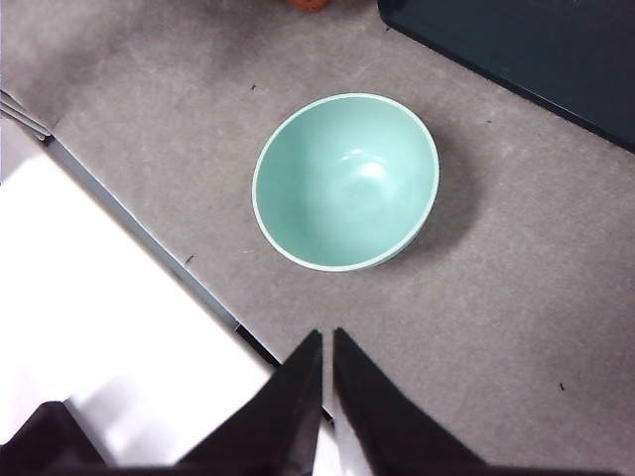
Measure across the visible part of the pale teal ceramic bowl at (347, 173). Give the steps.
Actual size ≈ 12.1 cm
Edges: (253, 182), (438, 182)
Size in pixels = 438 − 253 = 185 px
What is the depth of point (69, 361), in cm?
35.9
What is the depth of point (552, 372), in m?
0.27
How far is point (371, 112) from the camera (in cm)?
30.7
